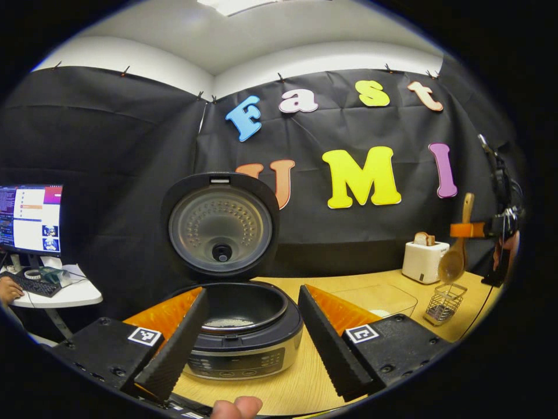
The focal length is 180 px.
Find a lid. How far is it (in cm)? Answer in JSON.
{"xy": [218, 208], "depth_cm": 30.5}
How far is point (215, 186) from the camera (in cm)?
27.9
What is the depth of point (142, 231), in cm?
74.3
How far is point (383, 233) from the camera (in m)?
0.633
